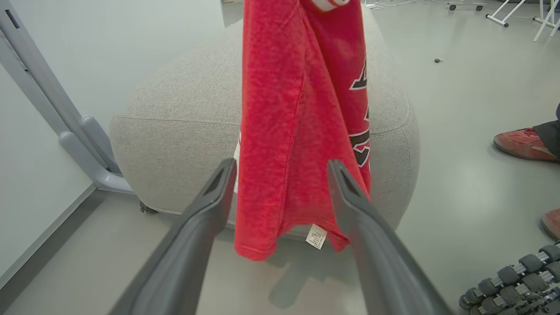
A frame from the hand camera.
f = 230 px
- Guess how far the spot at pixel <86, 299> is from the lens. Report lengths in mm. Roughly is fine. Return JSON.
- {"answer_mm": 451}
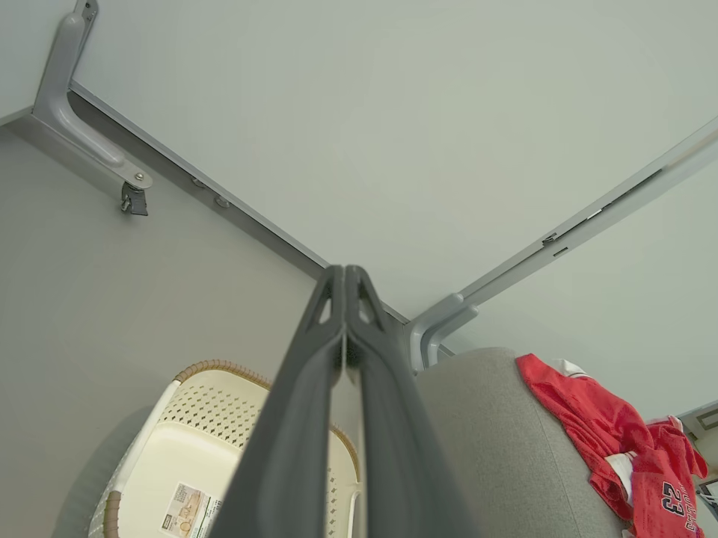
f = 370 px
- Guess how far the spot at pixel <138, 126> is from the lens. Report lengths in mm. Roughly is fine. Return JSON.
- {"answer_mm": 676}
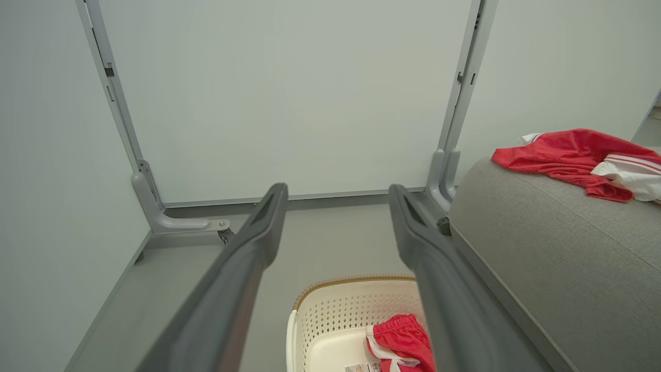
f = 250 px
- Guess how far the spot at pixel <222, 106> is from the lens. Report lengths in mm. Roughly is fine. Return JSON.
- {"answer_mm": 700}
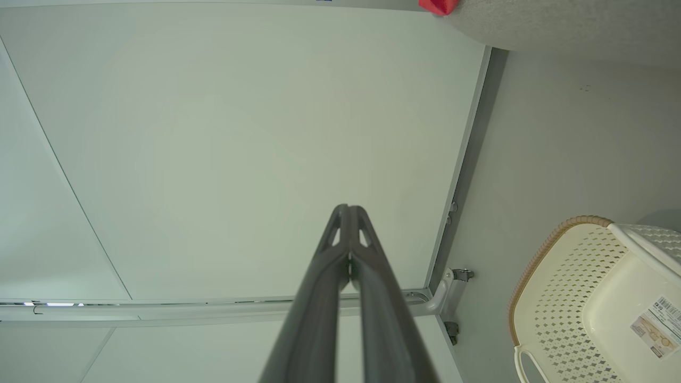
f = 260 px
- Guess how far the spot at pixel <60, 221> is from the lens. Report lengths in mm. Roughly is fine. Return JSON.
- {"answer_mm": 778}
